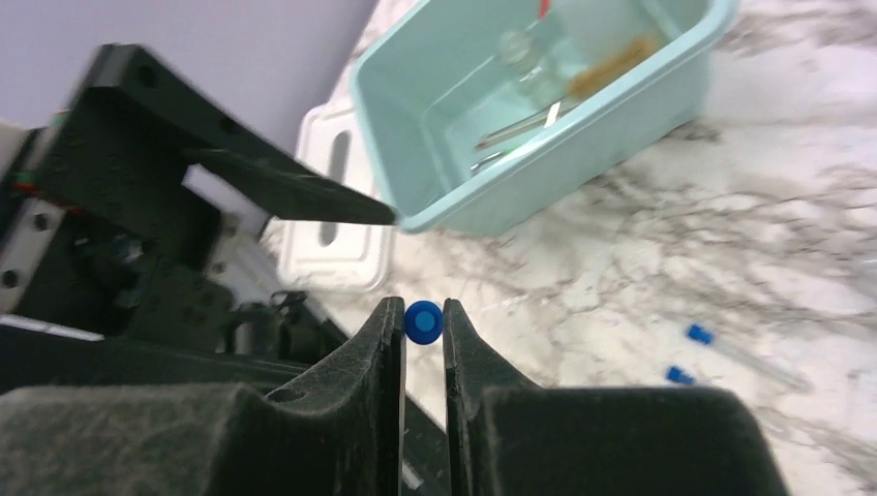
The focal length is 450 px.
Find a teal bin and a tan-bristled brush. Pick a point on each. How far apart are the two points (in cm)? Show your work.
Teal bin: at (663, 72), depth ~ 28.5 cm
Tan-bristled brush: at (611, 62), depth ~ 43.7 cm
Offset across the image ~ 7.5 cm
Depth offset = 43.7 - 28.5 = 15.2 cm
Straight-line distance = sqrt(offset across the image**2 + depth offset**2) = sqrt(7.5**2 + 15.2**2) = 16.9 cm
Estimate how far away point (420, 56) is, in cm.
46.6
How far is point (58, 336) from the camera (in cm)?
13.8
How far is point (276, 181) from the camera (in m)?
0.193
